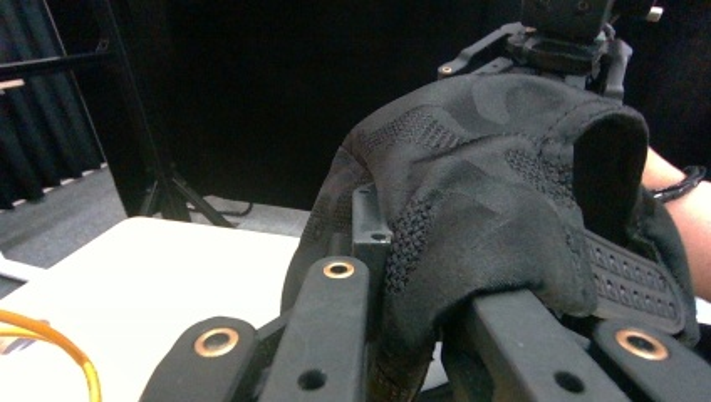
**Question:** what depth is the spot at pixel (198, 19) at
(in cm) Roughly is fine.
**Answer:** 127cm.

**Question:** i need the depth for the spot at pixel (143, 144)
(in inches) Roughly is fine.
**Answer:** 53in.

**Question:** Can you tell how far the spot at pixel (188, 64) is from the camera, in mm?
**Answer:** 1359mm.

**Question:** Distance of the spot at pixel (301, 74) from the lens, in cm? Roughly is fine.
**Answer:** 126cm.

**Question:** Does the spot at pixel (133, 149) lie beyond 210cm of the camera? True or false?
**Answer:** False.

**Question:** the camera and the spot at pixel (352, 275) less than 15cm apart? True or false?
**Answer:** True.

